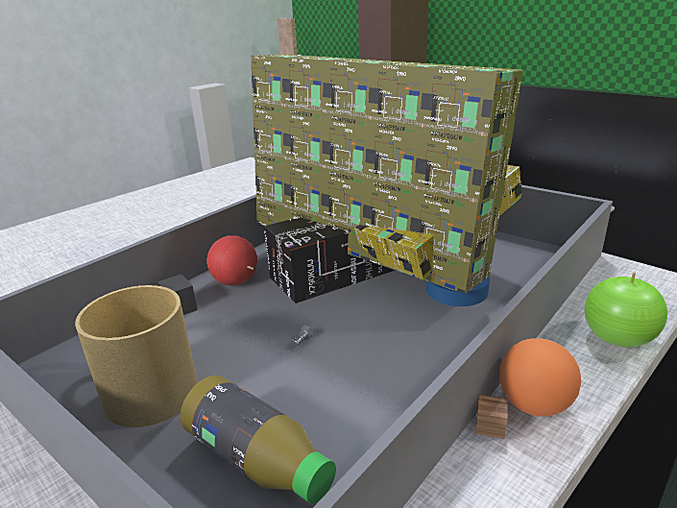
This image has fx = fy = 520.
Q: Can you estimate how far the surface at [647, 247] is from the cube @ [492, 416]?
1: 65.6 centimetres 2: 31.6 centimetres 3: 15.2 centimetres 4: 7.3 centimetres
A: 1
Q: Depth to the bolt @ [302, 335], please.
1: 37.6 centimetres 2: 52.7 centimetres
A: 2
Q: Camera distance of the ball @ [540, 377]?
1: 19.4 centimetres 2: 39.9 centimetres
A: 2
Q: How far would I have to move to get from the box @ [387, 152] to the ball @ [540, 377] in a straight line?
1: 26.1 centimetres 2: 96.5 centimetres 3: 62.4 centimetres 4: 40.4 centimetres
A: 1
